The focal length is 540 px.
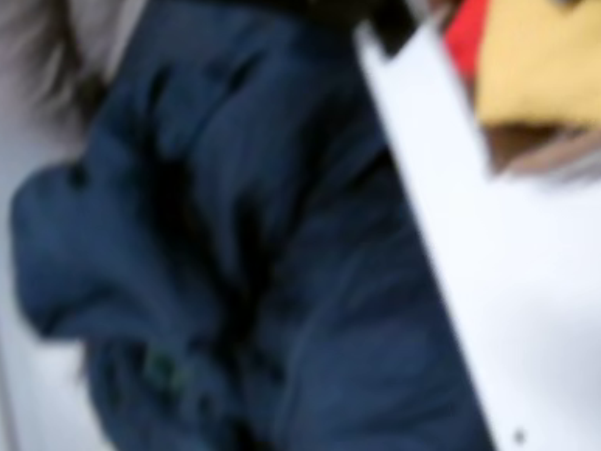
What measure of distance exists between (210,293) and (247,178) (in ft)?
0.34

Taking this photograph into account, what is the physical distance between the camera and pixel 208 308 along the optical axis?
1.560 feet

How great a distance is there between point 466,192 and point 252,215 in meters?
0.22

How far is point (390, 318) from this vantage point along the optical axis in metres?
0.38

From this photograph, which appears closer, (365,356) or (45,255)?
(365,356)

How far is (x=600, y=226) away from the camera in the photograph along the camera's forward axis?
247 mm

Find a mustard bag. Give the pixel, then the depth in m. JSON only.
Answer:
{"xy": [583, 56], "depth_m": 0.174}

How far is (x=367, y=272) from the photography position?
1.298 ft

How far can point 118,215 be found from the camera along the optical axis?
0.50 m

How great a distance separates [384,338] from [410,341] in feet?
0.07

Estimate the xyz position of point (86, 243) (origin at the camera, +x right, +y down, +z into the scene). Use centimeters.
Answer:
(-19.2, 1.6, 52.0)

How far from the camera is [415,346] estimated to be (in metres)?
0.36

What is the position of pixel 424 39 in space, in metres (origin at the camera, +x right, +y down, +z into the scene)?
(0.075, -0.112, 0.320)

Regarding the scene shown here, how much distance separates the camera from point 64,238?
0.54 meters

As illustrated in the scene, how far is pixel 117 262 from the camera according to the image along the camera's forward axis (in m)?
0.50

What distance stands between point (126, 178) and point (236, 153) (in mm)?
105
